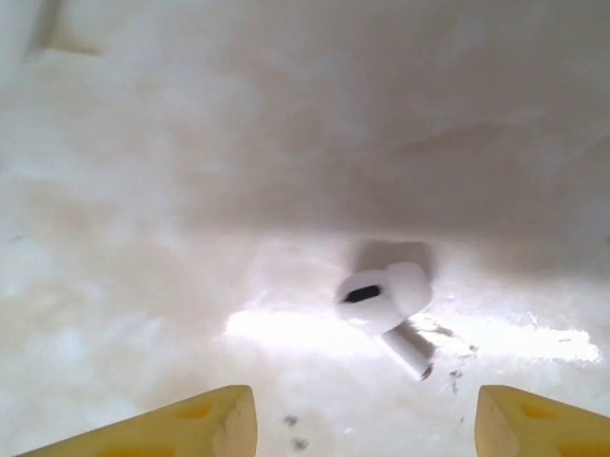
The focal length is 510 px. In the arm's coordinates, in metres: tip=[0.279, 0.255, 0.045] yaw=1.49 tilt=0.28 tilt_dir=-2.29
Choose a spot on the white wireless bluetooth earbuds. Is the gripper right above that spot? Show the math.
White wireless bluetooth earbuds: at (386, 303)
Where the gripper would land: (395, 328)
Error right in the image ~ -0.003 m
Error up in the image ~ 0.007 m
Image right, in the arm's axes = (cos(yaw), sin(yaw)) = (cos(1.49), sin(1.49)) = (0.081, 0.997)
Image up, in the arm's axes = (-sin(yaw), cos(yaw)) = (-0.997, 0.081)
Move = error right * image right + error up * image up = -0.003 * (0.081, 0.997) + 0.007 * (-0.997, 0.081) = (-0.007, -0.002) m
Target = tip + move = (0.279, 0.255) + (-0.007, -0.002) = (0.272, 0.253) m
Distance to move = sqrt((-0.007)**2 + (-0.002)**2) = 0.007 m
Lined up (within 0.02 m)? 0.007 < 0.02, so yes
